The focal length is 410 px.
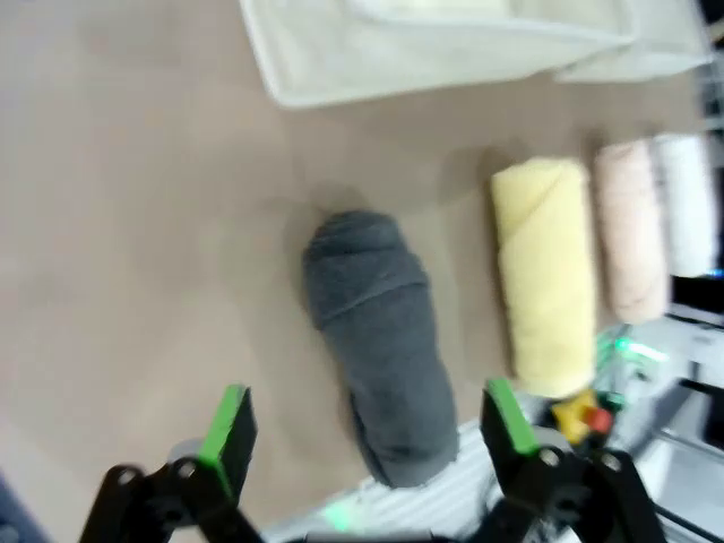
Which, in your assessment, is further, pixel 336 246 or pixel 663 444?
pixel 663 444

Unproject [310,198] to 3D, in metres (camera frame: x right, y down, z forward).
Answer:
(-0.036, -0.057, 0.287)

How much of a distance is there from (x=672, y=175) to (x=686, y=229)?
79mm

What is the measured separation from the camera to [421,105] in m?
0.317

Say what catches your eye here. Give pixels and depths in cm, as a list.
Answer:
- grey towel (379,329): 24.6 cm

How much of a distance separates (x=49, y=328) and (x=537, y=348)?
15.35 inches

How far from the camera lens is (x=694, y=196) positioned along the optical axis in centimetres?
44.3

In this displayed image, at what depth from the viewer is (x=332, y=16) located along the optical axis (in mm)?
170

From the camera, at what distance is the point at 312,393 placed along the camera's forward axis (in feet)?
1.000

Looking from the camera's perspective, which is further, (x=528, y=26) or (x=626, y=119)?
(x=626, y=119)

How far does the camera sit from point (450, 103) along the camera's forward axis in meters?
0.329

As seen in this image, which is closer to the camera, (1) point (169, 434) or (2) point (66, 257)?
(2) point (66, 257)

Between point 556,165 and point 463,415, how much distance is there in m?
0.245

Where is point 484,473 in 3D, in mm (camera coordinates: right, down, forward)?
(204, 323, 605)

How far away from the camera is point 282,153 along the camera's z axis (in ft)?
0.901

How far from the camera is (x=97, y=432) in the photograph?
9.37 inches

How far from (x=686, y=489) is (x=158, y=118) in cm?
252.9

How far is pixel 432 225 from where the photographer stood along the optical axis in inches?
13.10
